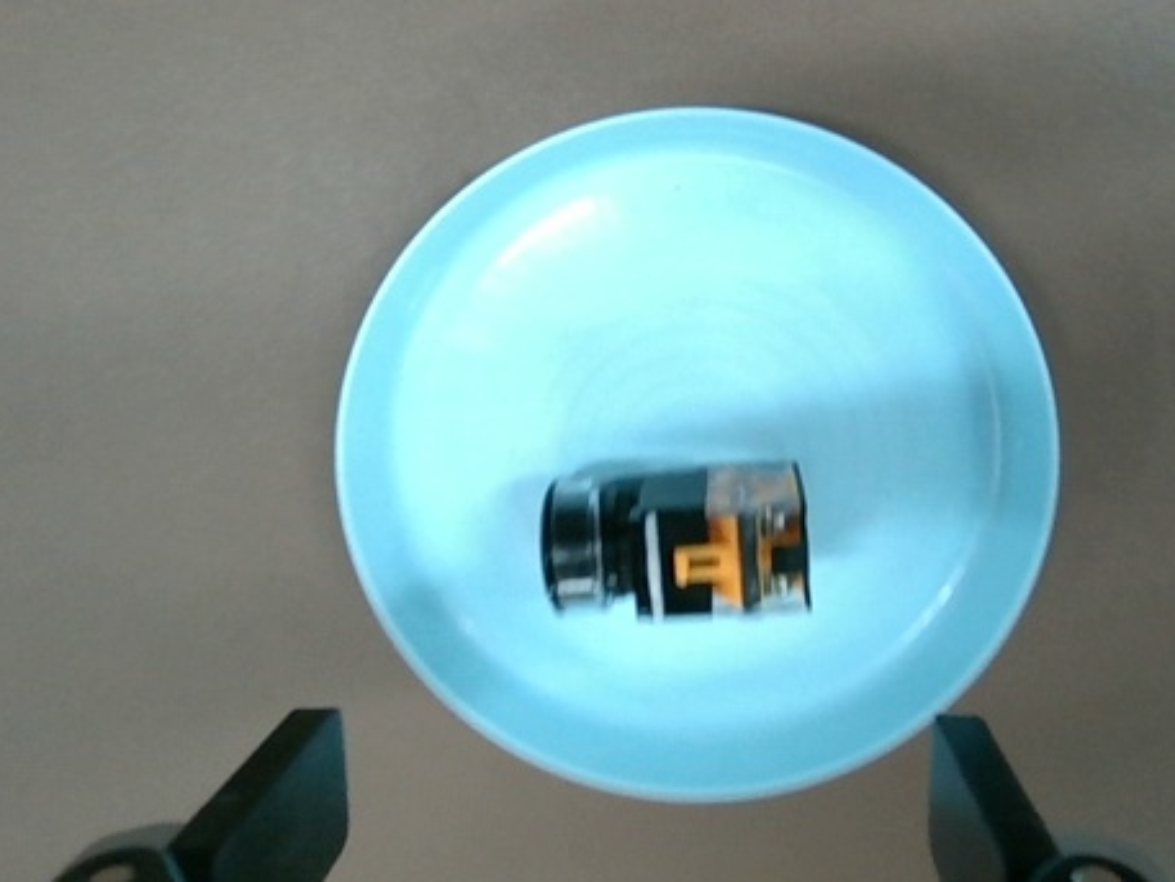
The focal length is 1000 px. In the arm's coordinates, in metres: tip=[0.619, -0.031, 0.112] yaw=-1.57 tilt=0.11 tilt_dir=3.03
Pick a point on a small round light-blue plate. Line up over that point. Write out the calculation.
Small round light-blue plate: at (718, 255)
Going straight down, the gripper lands at: (660, 587)
Gap right in the image ≈ 0.015 m
Gap up in the image ≈ 0.077 m
Image right, in the arm's axes = (cos(yaw), sin(yaw)) = (cos(-1.57), sin(-1.57)) = (0.001, -1.000)
Image up, in the arm's axes = (-sin(yaw), cos(yaw)) = (1.000, 0.001)
Move = gap right × image right + gap up × image up = 0.015 × (0.001, -1.000) + 0.077 × (1.000, 0.001) = (0.077, -0.015) m
Goal = tip + move = (0.619, -0.031) + (0.077, -0.015) = (0.696, -0.046) m
Length of the move = √(0.077² + (-0.015)²) = 0.078 m
Lined up to begin with (within 0.02 m)? 0.078 ≥ 0.02, so no
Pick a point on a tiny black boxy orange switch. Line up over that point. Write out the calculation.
Tiny black boxy orange switch: at (677, 543)
Going straight down, the gripper lands at: (660, 587)
Gap right in the image ≈ 0.004 m
Gap up in the image ≈ 0.010 m
Image right, in the arm's axes = (cos(yaw), sin(yaw)) = (cos(-1.57), sin(-1.57)) = (0.001, -1.000)
Image up, in the arm's axes = (-sin(yaw), cos(yaw)) = (1.000, 0.001)
Move = gap right × image right + gap up × image up = 0.004 × (0.001, -1.000) + 0.010 × (1.000, 0.001) = (0.010, -0.004) m
Goal = tip + move = (0.619, -0.031) + (0.010, -0.004) = (0.629, -0.035) m
Length of the move = √(0.010² + (-0.004)²) = 0.011 m
Lined up to begin with (within 0.02 m)? 0.011 < 0.02, so yes
